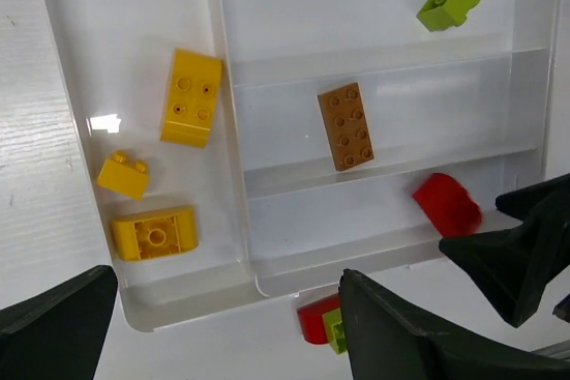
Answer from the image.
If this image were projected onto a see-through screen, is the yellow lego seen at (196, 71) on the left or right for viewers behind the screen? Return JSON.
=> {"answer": "right"}
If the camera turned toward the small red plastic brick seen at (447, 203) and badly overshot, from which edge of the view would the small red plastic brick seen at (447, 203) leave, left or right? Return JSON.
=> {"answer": "left"}
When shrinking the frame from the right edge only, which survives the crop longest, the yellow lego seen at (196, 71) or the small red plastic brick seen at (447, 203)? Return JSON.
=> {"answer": "the yellow lego"}
